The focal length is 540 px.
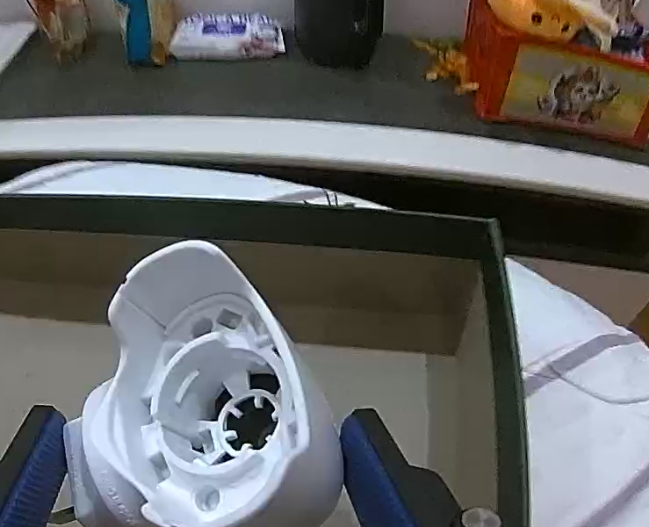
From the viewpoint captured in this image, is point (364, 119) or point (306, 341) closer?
point (306, 341)

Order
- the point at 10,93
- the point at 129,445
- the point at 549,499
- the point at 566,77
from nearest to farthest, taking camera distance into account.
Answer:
the point at 129,445 → the point at 549,499 → the point at 566,77 → the point at 10,93

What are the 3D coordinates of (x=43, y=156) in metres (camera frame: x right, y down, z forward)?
(-0.418, -0.167, 0.730)

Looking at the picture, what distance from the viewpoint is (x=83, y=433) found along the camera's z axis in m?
0.089

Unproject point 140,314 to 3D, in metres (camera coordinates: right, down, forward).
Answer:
(-0.036, 0.010, 0.102)

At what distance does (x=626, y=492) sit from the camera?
0.568ft

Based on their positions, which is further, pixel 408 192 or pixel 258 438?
pixel 408 192

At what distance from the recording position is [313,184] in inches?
29.55

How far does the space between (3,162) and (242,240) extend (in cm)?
74.1

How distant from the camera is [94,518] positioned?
0.089 m

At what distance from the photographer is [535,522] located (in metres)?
0.169

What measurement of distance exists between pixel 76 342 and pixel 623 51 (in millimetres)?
878

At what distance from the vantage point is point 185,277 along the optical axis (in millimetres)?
101

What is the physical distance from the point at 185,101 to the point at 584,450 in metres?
0.754

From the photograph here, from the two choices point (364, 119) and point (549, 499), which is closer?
point (549, 499)

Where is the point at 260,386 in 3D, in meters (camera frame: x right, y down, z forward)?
(-0.012, 0.024, 0.102)

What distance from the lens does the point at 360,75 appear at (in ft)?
2.796

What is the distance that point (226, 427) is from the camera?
3.83 inches

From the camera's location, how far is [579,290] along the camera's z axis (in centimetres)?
86.6

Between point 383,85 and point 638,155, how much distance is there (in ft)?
1.483

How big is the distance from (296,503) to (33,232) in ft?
0.506

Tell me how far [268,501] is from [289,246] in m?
0.116

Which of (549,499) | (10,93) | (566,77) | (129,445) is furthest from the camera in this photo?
(10,93)
